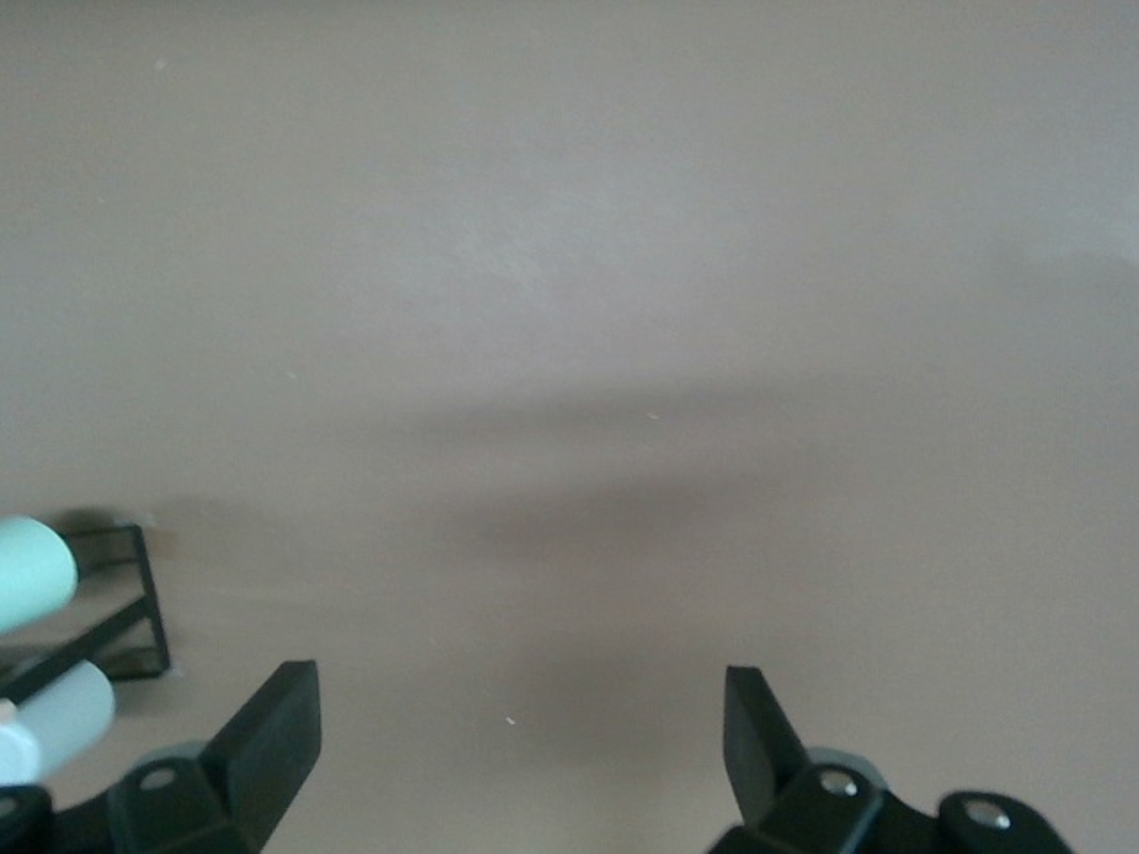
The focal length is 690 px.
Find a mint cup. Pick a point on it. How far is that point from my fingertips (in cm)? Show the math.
Where the fingertips would meet: at (528, 680), depth ≈ 16.4 cm
Mint cup: at (34, 570), depth ≈ 46.1 cm
Forward = object depth − fingertip depth = 46.1 − 16.4 = 29.7 cm
Right of the fingertips ≈ -35.4 cm
Down from the fingertips ≈ 3.5 cm
Straight-line distance = √(forward² + right² + down²) = √(29.7² + (-35.4)² + 3.5²) = 46.3 cm
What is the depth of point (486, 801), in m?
0.611
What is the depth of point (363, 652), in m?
0.585
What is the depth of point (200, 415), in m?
0.549
